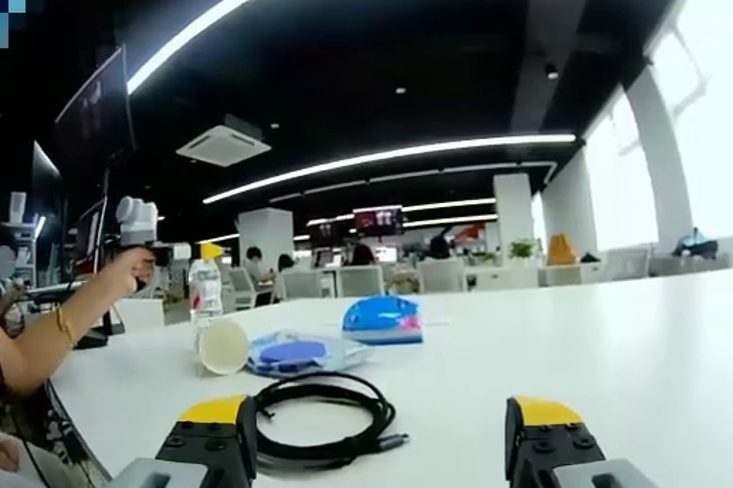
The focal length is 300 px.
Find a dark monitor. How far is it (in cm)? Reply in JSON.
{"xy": [383, 220], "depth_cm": 412.3}
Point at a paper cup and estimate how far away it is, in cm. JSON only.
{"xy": [223, 344], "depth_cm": 35.9}
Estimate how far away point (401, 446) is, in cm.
18.4
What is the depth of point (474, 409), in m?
0.227
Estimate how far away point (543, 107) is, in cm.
298.6
